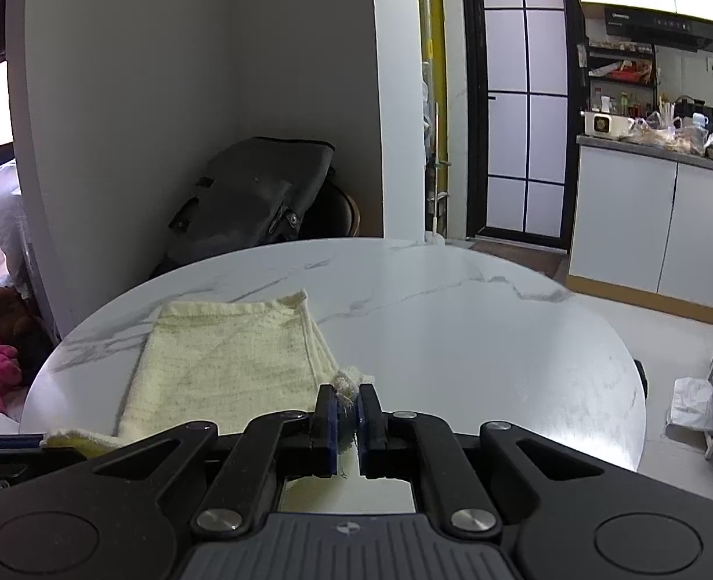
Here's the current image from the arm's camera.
Say the depth of point column 183, row 144. The depth is 40.3 inches.
i need the depth for point column 487, row 76 Roughly 90.7 inches from the viewpoint.
What distance is point column 599, row 337 from the camera at? Somewhere near 14.4 inches.
What's the depth of point column 119, row 61 in this frame? About 31.7 inches.
